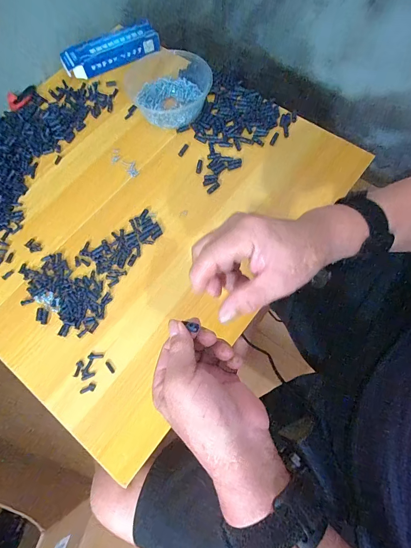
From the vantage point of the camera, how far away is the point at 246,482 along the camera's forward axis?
20.8 centimetres

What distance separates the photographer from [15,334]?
0.422 metres

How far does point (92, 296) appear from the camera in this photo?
0.433 metres

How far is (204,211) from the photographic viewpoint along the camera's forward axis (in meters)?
0.472

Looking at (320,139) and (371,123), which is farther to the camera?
(371,123)

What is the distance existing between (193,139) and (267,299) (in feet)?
1.200

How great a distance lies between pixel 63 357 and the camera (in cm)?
40.8

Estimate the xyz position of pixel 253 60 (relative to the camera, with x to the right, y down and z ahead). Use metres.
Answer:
(0.133, -0.595, 0.852)

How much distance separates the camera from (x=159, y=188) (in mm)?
490

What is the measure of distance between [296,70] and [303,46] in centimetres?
7.1

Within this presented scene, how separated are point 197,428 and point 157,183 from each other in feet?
1.254

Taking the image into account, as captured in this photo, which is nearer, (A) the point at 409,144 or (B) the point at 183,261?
(B) the point at 183,261

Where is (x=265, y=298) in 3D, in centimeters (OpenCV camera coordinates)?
(5.0, 2.0, 25.3)

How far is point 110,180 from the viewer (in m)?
0.500

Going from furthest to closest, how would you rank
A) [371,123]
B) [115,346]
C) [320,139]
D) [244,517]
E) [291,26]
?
[371,123]
[291,26]
[320,139]
[115,346]
[244,517]

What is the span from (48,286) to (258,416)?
1.139ft

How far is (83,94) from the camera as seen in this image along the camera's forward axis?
56.5 centimetres

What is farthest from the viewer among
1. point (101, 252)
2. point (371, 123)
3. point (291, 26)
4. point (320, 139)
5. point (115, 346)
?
point (371, 123)

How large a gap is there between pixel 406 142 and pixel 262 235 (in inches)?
34.19

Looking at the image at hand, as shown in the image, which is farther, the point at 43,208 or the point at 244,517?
the point at 43,208

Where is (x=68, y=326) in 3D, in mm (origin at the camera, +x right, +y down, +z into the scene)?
(-189, 72, 420)

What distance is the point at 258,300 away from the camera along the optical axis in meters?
0.253

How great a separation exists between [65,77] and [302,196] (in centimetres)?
48.1
